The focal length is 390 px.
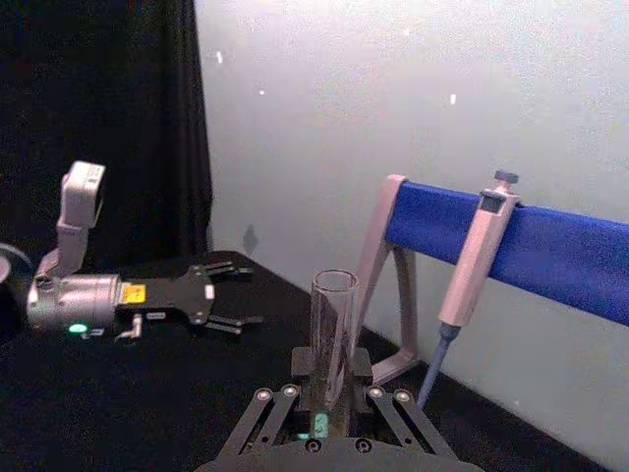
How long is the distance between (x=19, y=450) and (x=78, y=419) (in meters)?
0.052

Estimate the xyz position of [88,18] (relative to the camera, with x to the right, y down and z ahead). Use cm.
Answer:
(-47.5, -46.4, 81.5)

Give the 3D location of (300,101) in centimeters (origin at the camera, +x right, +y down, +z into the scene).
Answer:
(-2.1, -24.0, 69.0)

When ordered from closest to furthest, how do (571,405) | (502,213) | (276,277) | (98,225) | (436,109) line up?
(502,213), (571,405), (436,109), (276,277), (98,225)

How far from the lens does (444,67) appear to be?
47.1 cm

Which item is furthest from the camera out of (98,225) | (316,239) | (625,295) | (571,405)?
(98,225)

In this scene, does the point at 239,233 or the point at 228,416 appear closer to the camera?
the point at 228,416

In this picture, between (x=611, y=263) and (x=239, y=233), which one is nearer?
(x=611, y=263)

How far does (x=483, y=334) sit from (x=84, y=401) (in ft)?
1.581

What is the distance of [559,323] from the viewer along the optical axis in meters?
0.413

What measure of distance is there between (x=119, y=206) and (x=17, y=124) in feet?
0.842

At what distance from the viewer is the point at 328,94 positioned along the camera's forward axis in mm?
633

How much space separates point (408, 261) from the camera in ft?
1.534

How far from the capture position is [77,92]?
82.9cm

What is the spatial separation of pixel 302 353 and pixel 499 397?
434 mm

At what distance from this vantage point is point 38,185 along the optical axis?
82.6 cm

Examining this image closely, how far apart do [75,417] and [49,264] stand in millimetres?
182

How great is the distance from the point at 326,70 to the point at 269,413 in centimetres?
59.9

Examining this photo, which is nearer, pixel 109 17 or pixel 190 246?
pixel 109 17

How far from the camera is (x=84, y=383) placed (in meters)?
0.466

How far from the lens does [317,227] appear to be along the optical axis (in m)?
0.709

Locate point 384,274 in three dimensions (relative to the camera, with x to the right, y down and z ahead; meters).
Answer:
(0.113, 0.060, 0.604)

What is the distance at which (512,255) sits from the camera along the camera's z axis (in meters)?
0.324
